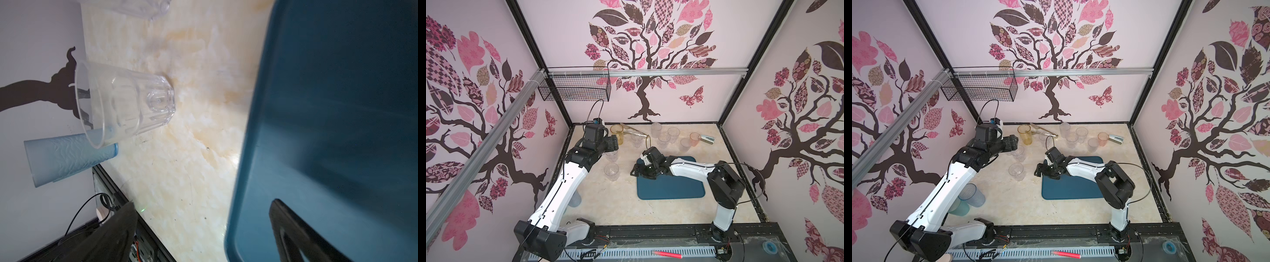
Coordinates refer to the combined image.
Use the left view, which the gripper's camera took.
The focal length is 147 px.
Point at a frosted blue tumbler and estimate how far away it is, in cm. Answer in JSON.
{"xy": [68, 157], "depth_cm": 28.2}
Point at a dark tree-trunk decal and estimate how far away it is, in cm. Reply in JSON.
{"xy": [34, 97], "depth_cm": 39.2}
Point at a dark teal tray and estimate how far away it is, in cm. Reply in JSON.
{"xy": [339, 113], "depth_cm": 9.5}
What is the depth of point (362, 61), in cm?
8.5
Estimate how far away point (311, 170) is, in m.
0.110
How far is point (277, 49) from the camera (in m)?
0.111
